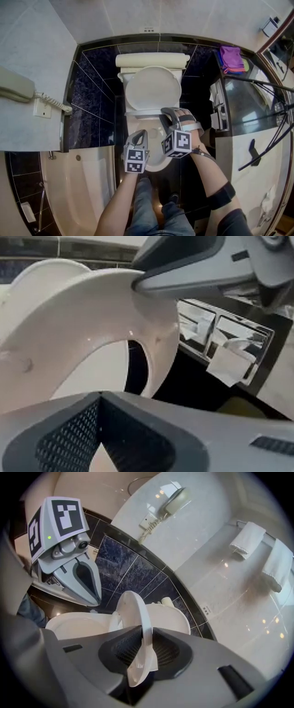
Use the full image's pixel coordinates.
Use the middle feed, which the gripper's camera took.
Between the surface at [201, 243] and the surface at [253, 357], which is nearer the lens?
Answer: The surface at [201, 243].
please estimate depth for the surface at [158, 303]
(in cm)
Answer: Approx. 18.3 cm.
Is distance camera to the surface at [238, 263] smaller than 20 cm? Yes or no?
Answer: Yes.
